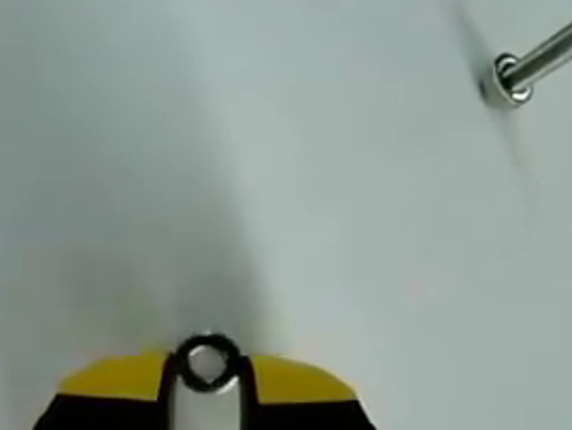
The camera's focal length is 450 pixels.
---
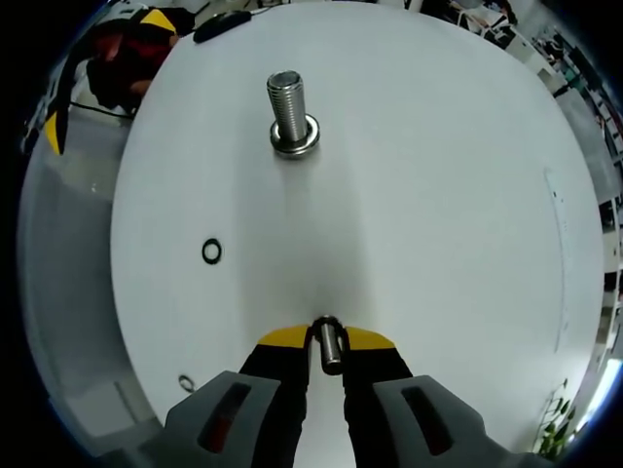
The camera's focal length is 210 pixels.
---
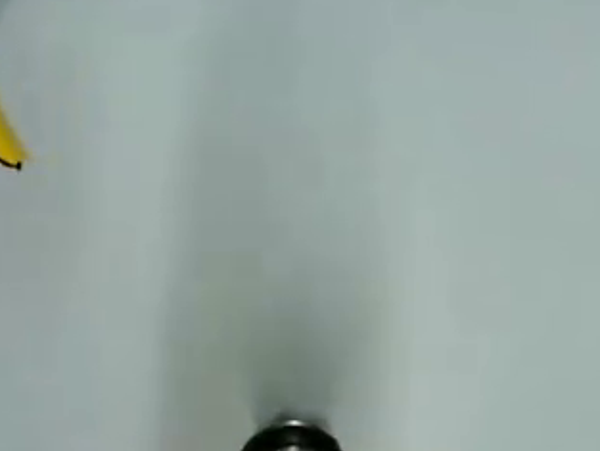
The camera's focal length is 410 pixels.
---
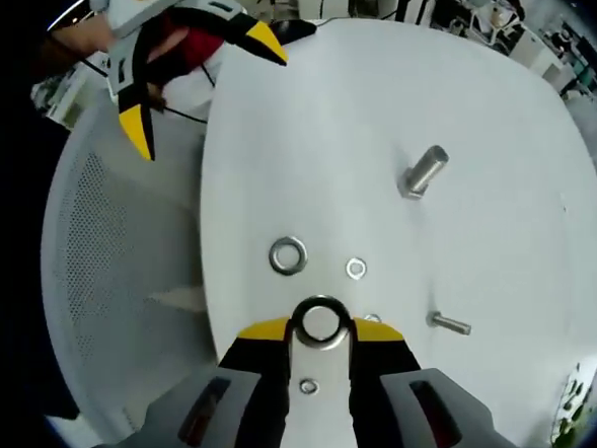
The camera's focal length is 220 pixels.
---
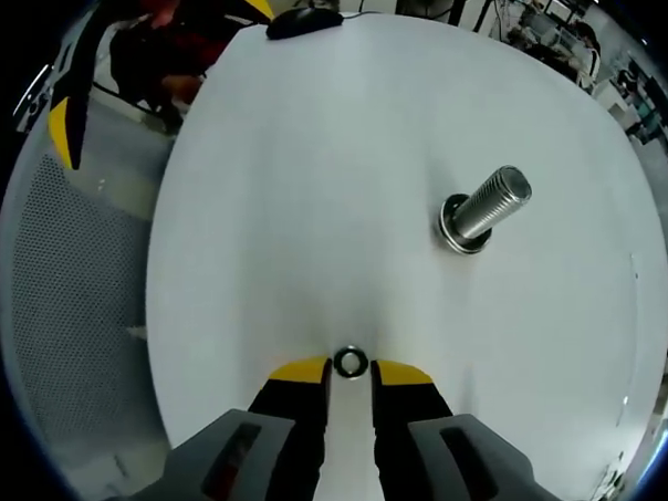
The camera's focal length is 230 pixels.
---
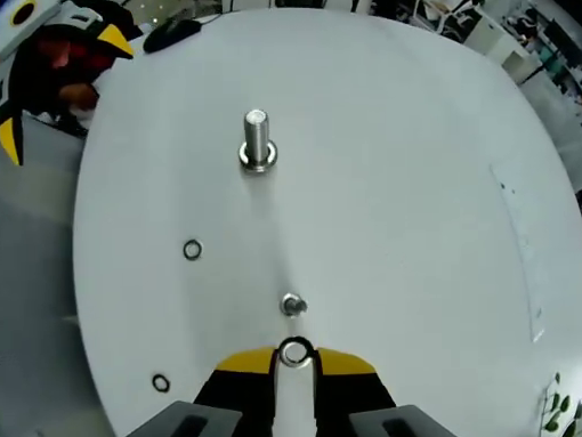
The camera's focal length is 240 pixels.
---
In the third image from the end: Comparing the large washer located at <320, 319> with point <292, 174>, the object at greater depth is point <292, 174>.
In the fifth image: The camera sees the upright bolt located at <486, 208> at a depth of 0.09 m.
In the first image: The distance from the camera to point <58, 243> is 0.12 m.
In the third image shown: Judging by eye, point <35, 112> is 0.19 m from the camera.
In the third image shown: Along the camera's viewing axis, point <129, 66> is 0.20 m out.
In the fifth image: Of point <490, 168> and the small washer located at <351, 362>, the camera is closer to the small washer located at <351, 362>.
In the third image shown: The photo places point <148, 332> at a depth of 0.16 m.
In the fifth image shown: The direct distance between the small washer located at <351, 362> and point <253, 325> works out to 0.06 m.
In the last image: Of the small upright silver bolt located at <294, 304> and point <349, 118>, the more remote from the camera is point <349, 118>.
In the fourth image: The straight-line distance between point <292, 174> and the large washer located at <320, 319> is 0.14 m.
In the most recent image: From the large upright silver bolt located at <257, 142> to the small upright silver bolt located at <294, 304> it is 0.14 m.
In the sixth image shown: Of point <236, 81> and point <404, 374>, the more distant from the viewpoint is point <236, 81>.
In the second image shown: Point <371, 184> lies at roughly 0.14 m from the camera.
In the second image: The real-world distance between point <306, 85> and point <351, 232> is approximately 0.15 m.
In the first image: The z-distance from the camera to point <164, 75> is 0.13 m.
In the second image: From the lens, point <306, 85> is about 0.16 m away.
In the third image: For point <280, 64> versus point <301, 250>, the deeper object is point <280, 64>.
